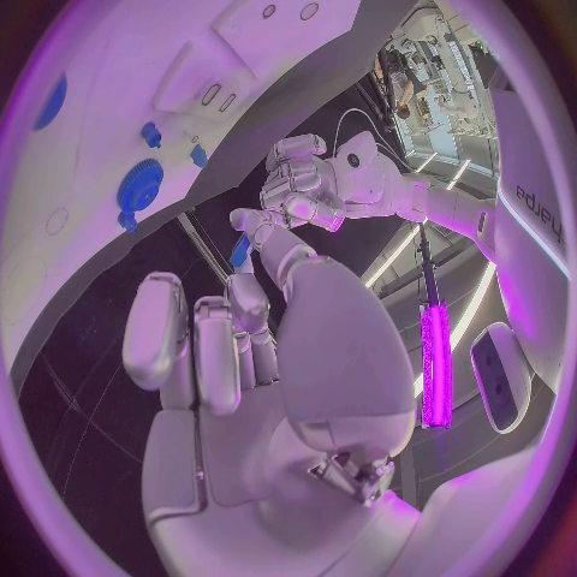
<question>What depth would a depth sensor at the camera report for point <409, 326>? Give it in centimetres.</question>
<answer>224 cm</answer>
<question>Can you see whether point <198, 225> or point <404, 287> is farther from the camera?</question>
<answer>Point <404, 287></answer>
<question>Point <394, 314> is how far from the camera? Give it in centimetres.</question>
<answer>261 cm</answer>
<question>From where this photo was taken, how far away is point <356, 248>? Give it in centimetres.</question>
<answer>134 cm</answer>
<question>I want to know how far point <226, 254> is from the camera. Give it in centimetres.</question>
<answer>112 cm</answer>
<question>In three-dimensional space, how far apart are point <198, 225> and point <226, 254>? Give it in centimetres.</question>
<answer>26 cm</answer>
